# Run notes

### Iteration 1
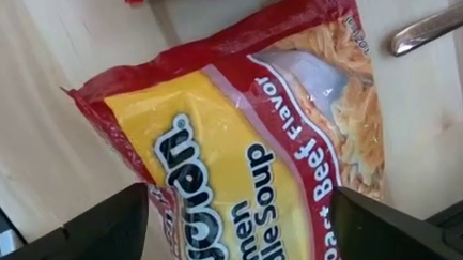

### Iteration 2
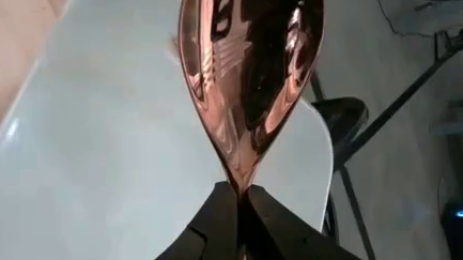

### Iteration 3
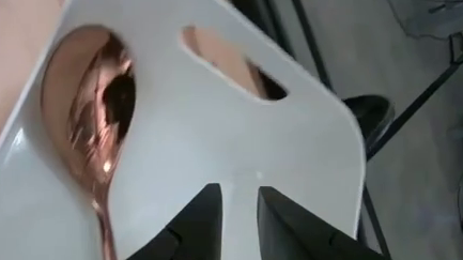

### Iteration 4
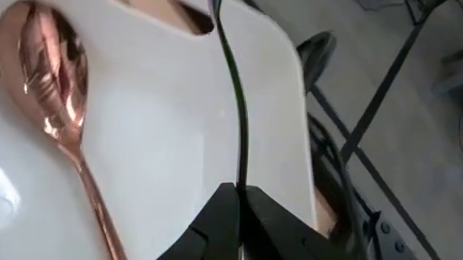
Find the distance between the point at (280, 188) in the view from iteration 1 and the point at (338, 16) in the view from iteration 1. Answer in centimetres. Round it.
7 centimeters
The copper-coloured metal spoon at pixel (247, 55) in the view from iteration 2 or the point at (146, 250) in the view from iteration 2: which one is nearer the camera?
The copper-coloured metal spoon at pixel (247, 55) in the view from iteration 2
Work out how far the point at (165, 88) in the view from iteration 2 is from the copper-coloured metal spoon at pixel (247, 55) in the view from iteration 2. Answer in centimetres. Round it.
10 centimeters
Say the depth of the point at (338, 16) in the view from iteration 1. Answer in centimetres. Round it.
14 centimeters
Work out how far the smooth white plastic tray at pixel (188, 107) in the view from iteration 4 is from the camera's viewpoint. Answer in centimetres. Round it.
22 centimeters
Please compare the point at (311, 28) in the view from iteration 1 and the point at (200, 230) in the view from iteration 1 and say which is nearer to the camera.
The point at (200, 230) in the view from iteration 1
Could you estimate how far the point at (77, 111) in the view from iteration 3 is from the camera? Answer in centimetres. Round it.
13 centimeters
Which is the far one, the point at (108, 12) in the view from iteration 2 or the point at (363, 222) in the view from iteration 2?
The point at (363, 222) in the view from iteration 2
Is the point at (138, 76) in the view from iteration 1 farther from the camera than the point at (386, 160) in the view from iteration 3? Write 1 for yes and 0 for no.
0
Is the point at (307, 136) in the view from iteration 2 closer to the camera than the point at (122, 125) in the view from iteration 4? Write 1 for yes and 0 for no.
1
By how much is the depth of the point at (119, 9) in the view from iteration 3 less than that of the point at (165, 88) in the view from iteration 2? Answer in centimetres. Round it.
7 centimeters
